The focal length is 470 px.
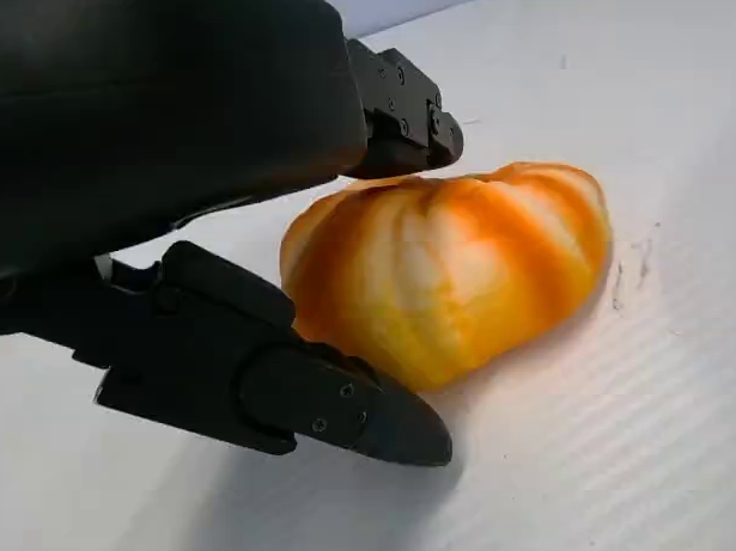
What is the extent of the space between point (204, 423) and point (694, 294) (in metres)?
0.135

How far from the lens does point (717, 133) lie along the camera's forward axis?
0.178 meters

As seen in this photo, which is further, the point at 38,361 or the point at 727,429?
the point at 38,361

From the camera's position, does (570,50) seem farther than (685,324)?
Yes

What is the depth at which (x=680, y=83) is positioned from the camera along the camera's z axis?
0.208 m

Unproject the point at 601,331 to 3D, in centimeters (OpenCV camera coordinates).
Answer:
(6.9, 1.7, 13.7)

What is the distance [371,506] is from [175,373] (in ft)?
0.247

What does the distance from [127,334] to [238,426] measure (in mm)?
26

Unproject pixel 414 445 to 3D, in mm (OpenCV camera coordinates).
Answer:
(11, 39, 106)

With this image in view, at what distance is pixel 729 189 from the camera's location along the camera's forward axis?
15.7 centimetres

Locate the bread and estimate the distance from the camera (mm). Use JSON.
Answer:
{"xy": [451, 274], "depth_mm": 121}

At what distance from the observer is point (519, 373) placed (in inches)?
5.47

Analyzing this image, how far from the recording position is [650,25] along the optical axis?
0.247 meters

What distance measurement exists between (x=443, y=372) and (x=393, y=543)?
0.045m

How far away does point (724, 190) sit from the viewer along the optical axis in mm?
157

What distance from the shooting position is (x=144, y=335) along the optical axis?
0.255ft

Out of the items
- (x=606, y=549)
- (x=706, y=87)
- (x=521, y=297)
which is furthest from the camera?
(x=706, y=87)

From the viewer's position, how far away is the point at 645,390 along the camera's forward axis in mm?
120
